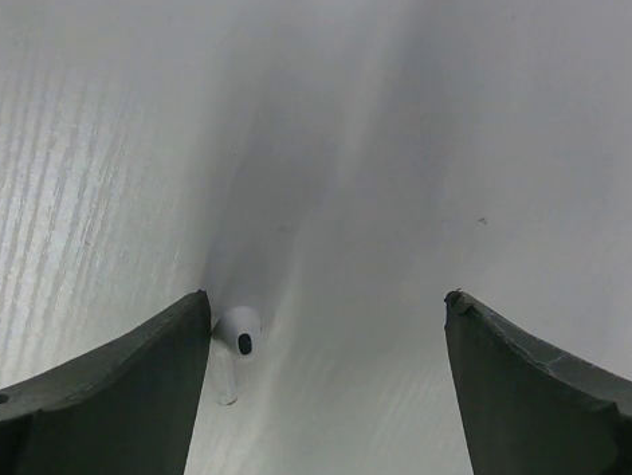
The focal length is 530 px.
Euclidean distance the surface at 411,286 to the surface at 297,384 = 5 centimeters
the surface at 593,444 camera range = 6 centimeters
camera-nearest of the surface at 566,303 and the surface at 434,20 = the surface at 434,20
depth to the surface at 97,181 = 14 centimeters
the surface at 411,286 distance to camera = 16 centimeters
distance from camera to the surface at 472,28 = 15 centimeters
the surface at 297,384 camera range = 16 centimeters
